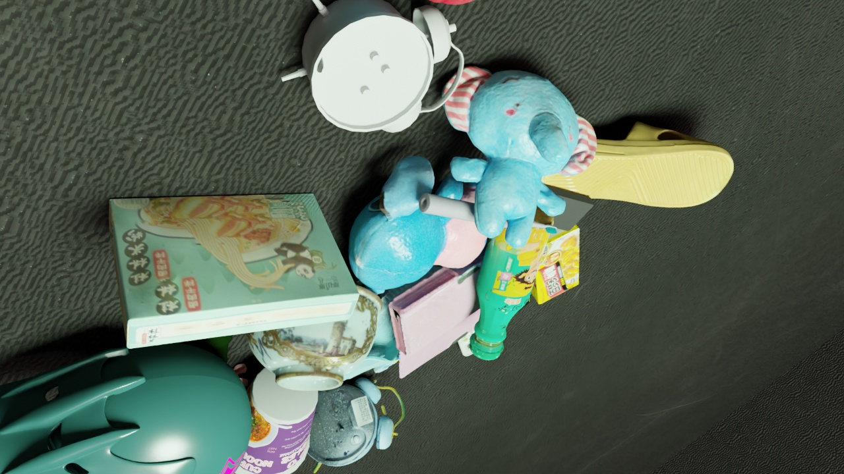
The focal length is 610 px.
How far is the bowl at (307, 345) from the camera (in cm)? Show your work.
Endpoints: (257, 359), (382, 303)
True span ≈ 15.5 cm
Span in the image = √((382 - 257)² + (359 - 303)²) = 137 px
Depth = focal length · true span / span in the image = 610 · 15.5 / 137 = 69.0 cm
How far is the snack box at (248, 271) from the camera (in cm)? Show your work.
Endpoints: (117, 279), (340, 251)
True span ≈ 20.5 cm
Span in the image = √((340 - 117)² + (279 - 251)²) = 225 px
Depth = focal length · true span / span in the image = 610 · 20.5 / 225 = 55.6 cm
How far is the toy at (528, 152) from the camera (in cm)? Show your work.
Endpoints: (517, 70), (517, 247)
True span ≈ 17.6 cm
Span in the image = 247 - 70 = 177 px
Depth = focal length · true span / span in the image = 610 · 17.6 / 177 = 60.7 cm
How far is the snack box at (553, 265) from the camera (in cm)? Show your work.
Endpoints: (575, 226), (556, 296)
True span ≈ 11.1 cm
Span in the image = √((575 - 556)² + (296 - 226)²) = 73 px
Depth = focal length · true span / span in the image = 610 · 11.1 / 73 = 92.8 cm
